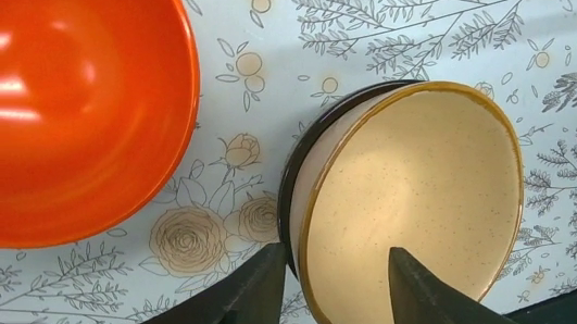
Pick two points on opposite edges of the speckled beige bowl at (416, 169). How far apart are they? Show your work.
True span ≈ 10.7 cm
Edges: (300, 281), (516, 136)
Apparent span = √((516 - 300)² + (281 - 136)²) = 260 px
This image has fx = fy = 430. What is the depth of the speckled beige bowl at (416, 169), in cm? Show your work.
Depth = focal length · true span / apparent span = 430 · 10.7 / 260 = 17.7 cm
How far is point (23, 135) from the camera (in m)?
0.151
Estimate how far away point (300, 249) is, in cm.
15.4
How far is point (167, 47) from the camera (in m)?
0.139
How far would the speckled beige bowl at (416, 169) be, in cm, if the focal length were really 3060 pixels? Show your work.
Depth = focal length · true span / apparent span = 3060 · 10.7 / 260 = 125.9 cm
